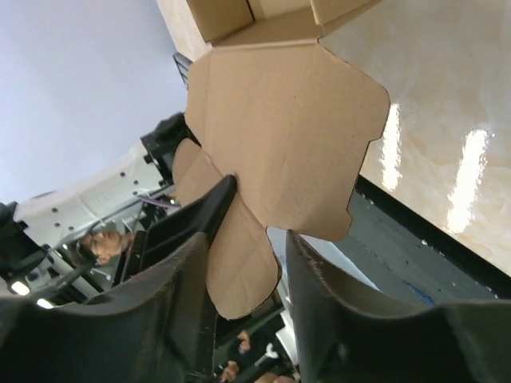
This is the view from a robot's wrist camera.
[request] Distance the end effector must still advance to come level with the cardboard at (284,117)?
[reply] 4.5 centimetres
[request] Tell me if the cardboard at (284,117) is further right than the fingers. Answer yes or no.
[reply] yes
